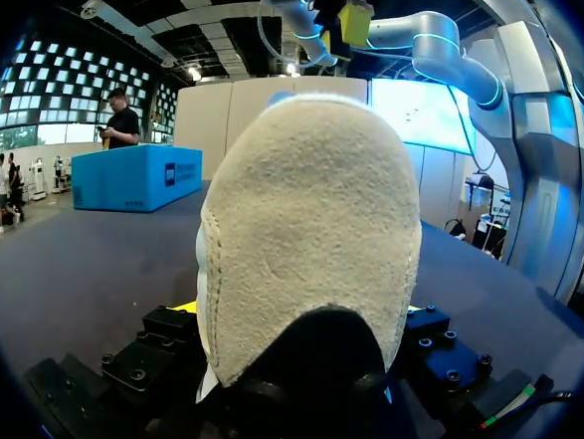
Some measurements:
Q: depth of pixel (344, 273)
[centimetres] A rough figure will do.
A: ~5cm
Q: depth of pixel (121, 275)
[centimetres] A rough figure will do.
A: ~15cm
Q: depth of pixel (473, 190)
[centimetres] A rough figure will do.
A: ~201cm
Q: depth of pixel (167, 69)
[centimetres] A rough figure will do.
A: ~384cm
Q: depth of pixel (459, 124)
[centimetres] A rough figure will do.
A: ~130cm
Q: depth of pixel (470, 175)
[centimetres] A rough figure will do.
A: ~208cm
